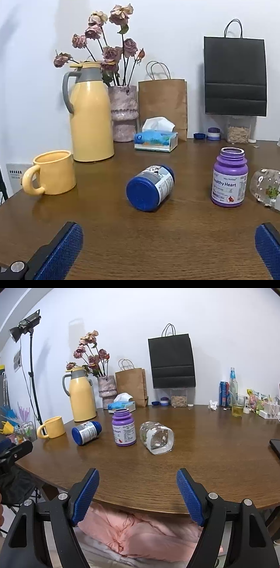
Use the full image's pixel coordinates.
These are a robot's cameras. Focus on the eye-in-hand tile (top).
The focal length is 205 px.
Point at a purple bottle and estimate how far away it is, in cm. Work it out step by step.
Pixel: (229, 178)
Edges: (212, 175), (247, 179)
Size in the image = √((247 - 212)² + (179 - 175)²) = 35 px
Physical size ≈ 6.2 cm
Depth = focal length · physical size / size in the image = 205 · 6.2 / 35 = 36.3 cm
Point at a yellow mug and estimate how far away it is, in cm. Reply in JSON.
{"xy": [52, 177], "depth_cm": 38.6}
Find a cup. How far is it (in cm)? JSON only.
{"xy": [275, 189], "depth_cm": 32.2}
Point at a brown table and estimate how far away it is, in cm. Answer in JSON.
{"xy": [169, 251], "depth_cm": 25.8}
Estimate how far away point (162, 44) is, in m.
0.805
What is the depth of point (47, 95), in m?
0.913
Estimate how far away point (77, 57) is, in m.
0.841
